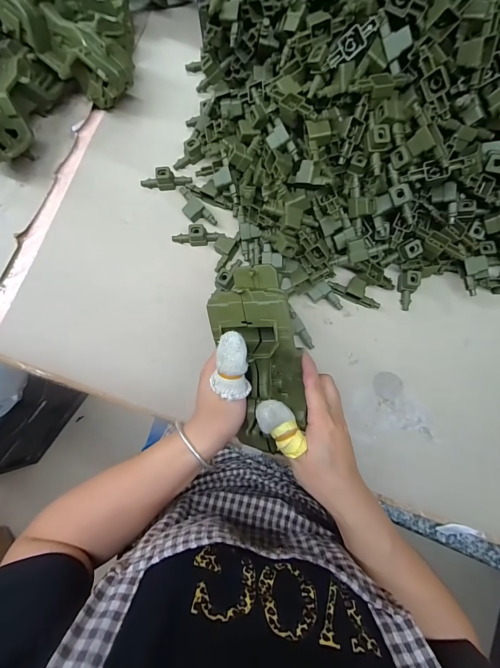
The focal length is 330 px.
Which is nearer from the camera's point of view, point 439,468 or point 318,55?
point 318,55

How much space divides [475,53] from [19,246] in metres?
0.549

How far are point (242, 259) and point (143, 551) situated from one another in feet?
1.058

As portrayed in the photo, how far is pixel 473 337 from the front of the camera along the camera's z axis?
40.4 centimetres

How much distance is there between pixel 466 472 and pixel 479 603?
93.8 centimetres

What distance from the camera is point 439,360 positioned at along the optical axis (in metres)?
0.401

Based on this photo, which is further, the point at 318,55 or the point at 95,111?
the point at 95,111

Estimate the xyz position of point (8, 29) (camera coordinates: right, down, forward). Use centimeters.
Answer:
(-30.3, -38.1, 41.0)

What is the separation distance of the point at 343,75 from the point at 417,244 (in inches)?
7.71

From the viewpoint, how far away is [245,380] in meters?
0.310

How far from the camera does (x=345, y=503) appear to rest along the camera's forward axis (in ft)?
0.959

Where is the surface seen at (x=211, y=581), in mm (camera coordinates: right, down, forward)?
(-28, 180, 239)

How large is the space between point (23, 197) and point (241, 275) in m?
0.360

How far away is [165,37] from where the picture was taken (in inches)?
19.26

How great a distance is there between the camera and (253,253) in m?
0.419

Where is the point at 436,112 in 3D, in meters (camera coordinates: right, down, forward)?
(0.190, -0.226, 0.334)

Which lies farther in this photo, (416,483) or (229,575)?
(416,483)

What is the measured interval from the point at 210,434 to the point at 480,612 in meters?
1.174

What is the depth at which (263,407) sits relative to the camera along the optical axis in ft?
0.954

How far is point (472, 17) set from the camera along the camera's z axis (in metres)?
0.306

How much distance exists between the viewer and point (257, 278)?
0.311 m

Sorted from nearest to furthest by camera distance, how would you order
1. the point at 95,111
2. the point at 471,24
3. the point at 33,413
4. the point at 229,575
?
the point at 229,575 < the point at 471,24 < the point at 95,111 < the point at 33,413

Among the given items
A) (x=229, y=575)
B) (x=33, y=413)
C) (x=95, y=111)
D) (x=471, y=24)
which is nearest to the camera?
(x=229, y=575)
